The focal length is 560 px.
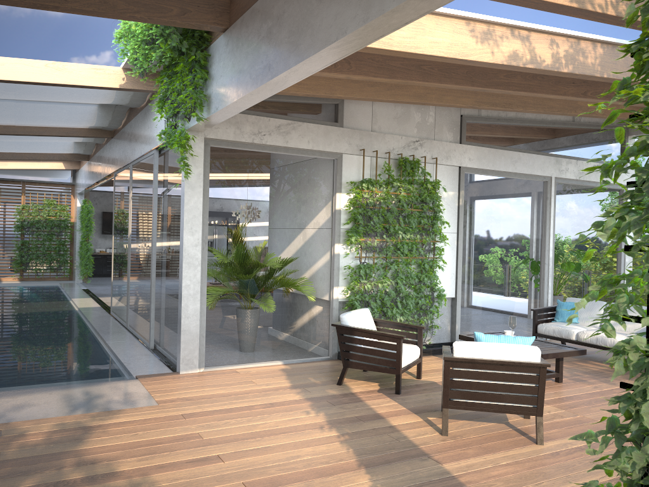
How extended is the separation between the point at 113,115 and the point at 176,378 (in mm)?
5515

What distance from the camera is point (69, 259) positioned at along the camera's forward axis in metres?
18.1

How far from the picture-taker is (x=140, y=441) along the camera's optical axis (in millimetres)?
4192

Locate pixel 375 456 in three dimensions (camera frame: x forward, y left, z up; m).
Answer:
(4.02, -0.37, -1.53)

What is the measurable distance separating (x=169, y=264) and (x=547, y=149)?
244 inches

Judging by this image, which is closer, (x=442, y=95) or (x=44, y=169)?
(x=442, y=95)

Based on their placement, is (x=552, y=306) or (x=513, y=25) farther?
(x=552, y=306)

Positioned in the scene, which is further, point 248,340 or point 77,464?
point 248,340

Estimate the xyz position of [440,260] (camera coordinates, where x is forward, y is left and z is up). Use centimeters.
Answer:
(792, -163, -24)

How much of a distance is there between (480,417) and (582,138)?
6.37 m

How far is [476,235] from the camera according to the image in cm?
841

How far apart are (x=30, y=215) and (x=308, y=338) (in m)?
13.7

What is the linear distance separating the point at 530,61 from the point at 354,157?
2.48 metres

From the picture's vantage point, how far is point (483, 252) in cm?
848

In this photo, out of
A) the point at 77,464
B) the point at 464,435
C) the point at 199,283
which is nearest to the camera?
the point at 77,464

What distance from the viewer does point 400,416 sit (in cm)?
495

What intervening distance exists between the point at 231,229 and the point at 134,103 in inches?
124

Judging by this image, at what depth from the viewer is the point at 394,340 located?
224 inches

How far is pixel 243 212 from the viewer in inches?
261

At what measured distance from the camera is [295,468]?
378 centimetres

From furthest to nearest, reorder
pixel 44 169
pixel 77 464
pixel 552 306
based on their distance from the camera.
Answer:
pixel 44 169 → pixel 552 306 → pixel 77 464

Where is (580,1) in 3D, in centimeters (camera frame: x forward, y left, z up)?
(400, -183, 172)

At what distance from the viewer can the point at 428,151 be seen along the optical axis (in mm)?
7866
